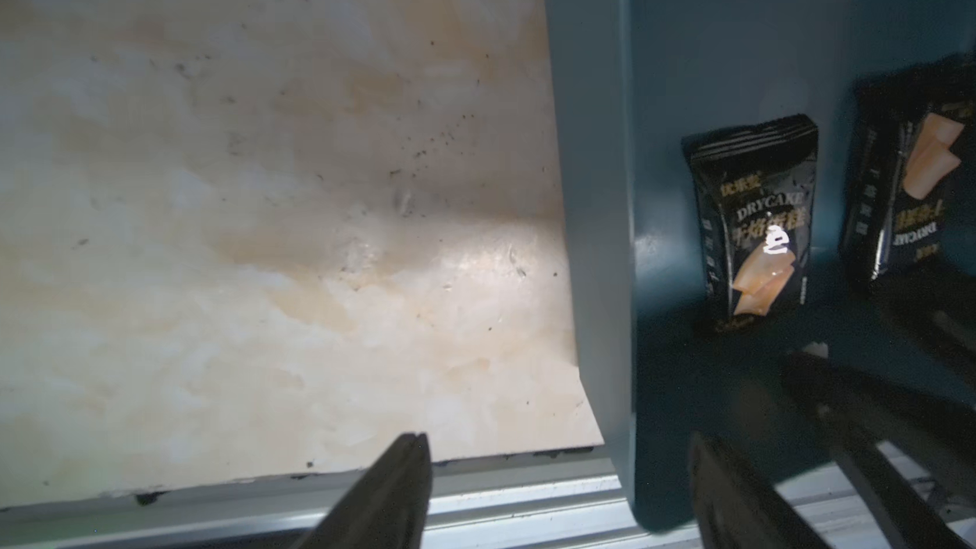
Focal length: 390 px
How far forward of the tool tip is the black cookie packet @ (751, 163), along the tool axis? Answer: About 7.5 cm.
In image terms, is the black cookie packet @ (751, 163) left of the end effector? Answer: No.
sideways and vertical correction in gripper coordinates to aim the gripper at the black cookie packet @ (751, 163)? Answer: Right by 7.6 cm / up by 4.0 cm.
